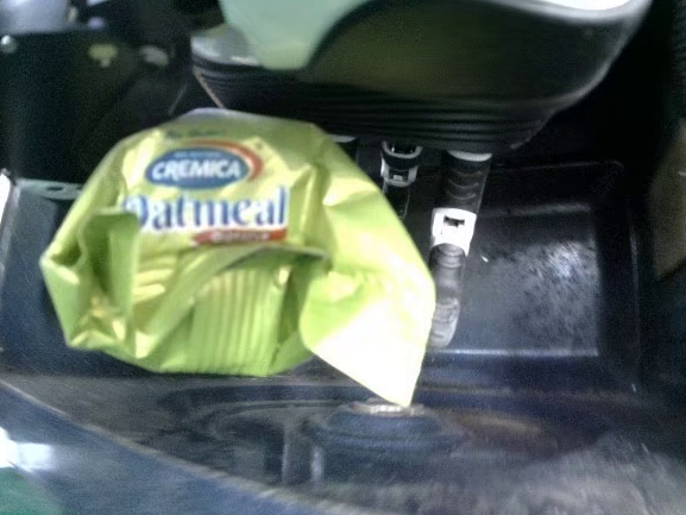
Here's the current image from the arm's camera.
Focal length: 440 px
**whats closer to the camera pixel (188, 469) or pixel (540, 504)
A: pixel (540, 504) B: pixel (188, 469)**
A

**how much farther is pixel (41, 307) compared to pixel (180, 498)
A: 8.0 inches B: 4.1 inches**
B

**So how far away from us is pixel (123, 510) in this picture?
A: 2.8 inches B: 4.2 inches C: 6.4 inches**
B

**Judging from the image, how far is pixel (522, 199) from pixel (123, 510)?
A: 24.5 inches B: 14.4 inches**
B

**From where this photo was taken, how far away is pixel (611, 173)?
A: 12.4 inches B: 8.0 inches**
A

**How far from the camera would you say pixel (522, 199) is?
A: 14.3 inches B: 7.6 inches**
A

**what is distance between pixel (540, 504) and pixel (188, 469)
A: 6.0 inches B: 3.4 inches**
B

